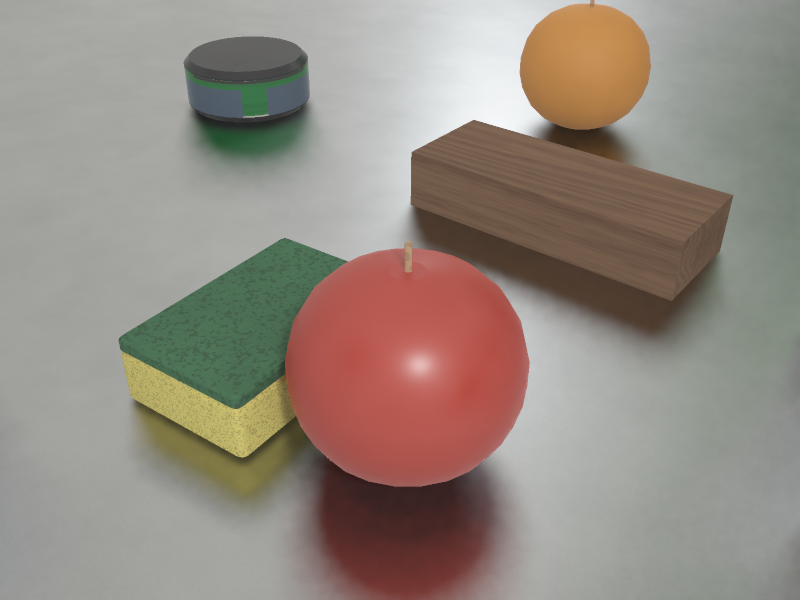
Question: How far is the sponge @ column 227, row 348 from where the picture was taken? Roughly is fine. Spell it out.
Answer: Thirty-three centimetres

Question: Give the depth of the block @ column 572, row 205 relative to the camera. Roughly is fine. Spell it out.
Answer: Forty-two centimetres

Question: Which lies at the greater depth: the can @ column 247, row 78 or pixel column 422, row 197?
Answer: The can @ column 247, row 78

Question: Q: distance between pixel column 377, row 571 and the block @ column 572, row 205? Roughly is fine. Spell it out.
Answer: Twenty-one centimetres

